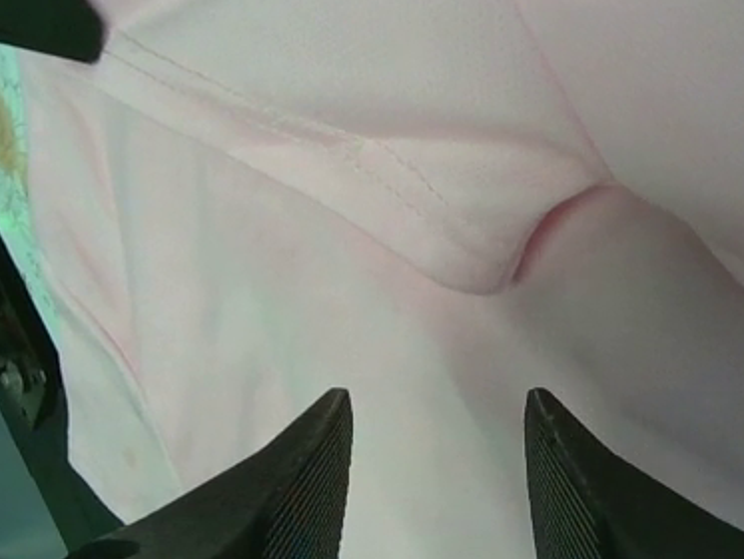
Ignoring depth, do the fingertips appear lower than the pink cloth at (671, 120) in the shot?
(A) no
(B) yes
(B)

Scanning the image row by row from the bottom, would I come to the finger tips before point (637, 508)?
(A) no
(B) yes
(A)

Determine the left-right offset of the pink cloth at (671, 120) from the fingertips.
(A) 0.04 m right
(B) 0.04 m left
(A)

